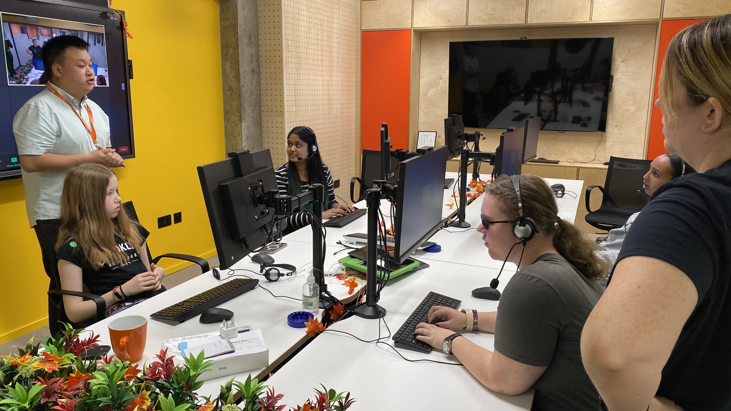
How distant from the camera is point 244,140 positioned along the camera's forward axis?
4648 mm

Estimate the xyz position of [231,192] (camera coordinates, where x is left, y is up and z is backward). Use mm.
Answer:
(434, 41, -1602)

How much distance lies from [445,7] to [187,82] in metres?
2.99

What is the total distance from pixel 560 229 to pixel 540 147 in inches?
183

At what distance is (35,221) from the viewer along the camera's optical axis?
98.8 inches

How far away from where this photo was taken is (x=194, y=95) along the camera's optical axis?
4242 mm

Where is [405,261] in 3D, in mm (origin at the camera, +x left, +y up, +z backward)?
(-187, -260, -2305)

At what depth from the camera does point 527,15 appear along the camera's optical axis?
527cm

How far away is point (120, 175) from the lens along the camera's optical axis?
362 cm

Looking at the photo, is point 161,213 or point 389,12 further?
point 389,12

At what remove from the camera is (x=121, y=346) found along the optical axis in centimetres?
141

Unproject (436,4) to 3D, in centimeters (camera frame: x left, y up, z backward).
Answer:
(-79, 225, -556)

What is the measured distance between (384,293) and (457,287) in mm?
315

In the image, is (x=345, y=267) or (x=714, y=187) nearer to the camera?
(x=714, y=187)

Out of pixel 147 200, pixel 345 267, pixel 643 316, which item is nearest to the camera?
pixel 643 316

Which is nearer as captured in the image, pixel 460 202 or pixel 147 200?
pixel 460 202

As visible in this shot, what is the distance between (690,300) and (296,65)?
4.59 metres

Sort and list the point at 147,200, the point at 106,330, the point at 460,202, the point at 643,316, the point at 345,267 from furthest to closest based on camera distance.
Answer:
the point at 147,200 > the point at 460,202 > the point at 345,267 > the point at 106,330 > the point at 643,316

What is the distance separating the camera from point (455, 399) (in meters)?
1.31

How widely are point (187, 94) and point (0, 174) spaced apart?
64.3 inches

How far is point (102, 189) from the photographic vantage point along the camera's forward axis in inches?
82.5

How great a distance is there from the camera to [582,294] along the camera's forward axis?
1.30m

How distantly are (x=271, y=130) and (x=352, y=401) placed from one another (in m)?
4.06
